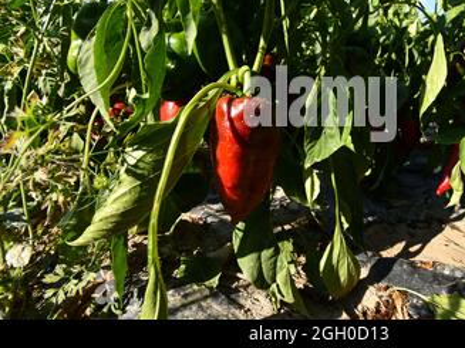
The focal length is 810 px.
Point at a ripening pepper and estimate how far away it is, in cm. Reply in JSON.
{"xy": [242, 155], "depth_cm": 72.6}
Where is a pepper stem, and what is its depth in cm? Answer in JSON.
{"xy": [219, 12], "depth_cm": 74.1}
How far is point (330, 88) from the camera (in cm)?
80.3
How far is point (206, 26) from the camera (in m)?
0.783
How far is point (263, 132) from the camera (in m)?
0.733
